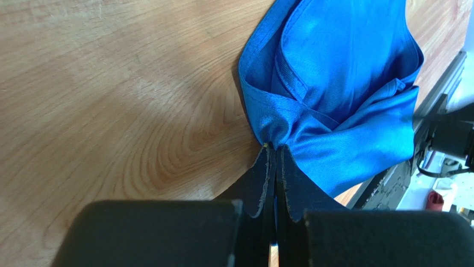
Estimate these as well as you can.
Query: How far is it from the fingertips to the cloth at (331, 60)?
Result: 7.2 centimeters
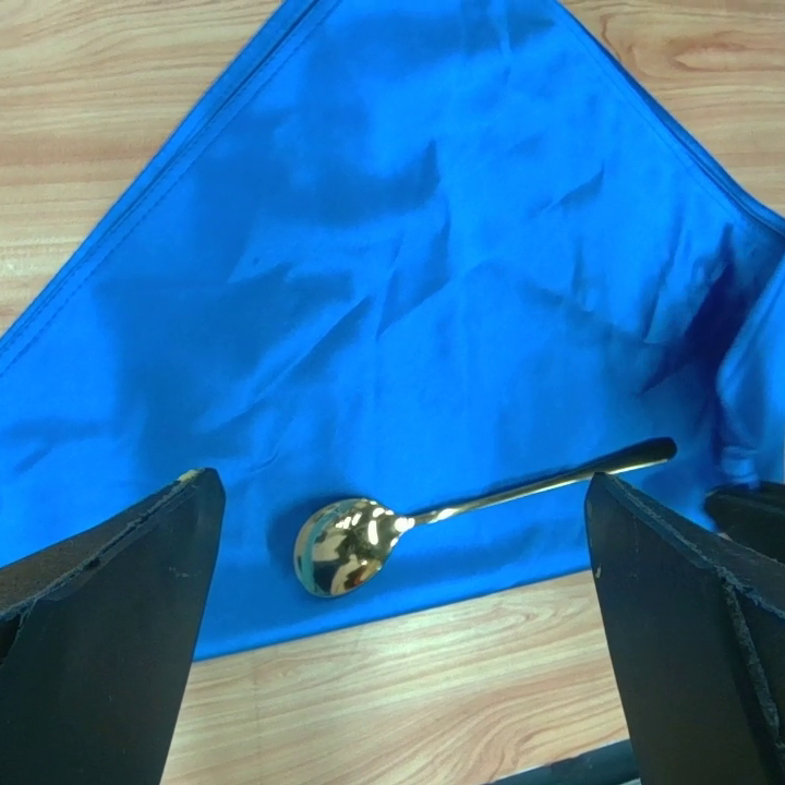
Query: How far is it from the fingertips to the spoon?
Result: 17.5 centimeters
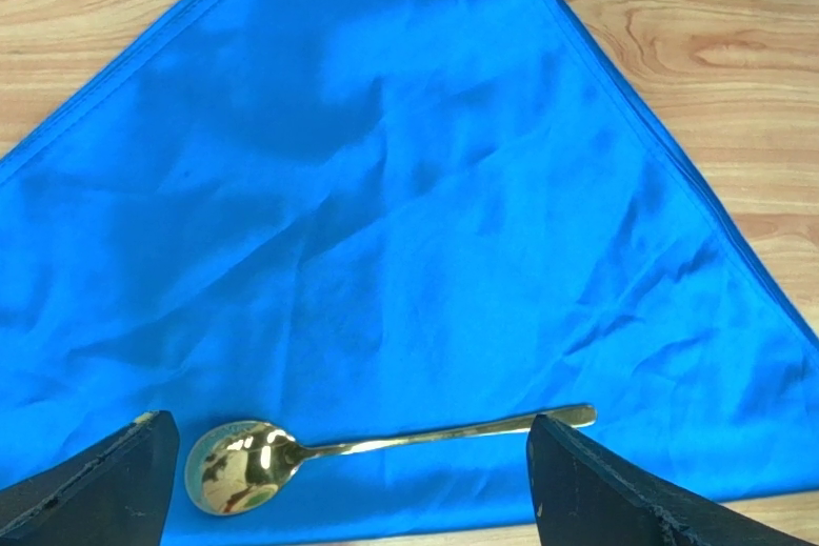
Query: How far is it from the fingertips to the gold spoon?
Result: 15.2 centimeters
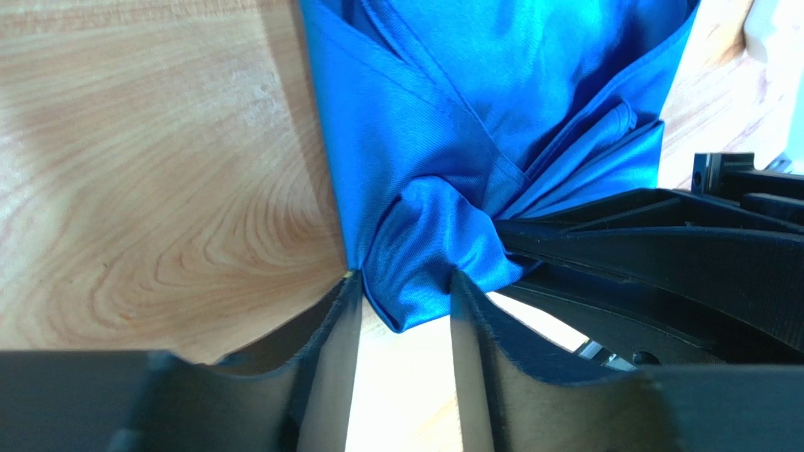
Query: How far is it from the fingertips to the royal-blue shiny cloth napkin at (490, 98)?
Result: 8.9 centimeters
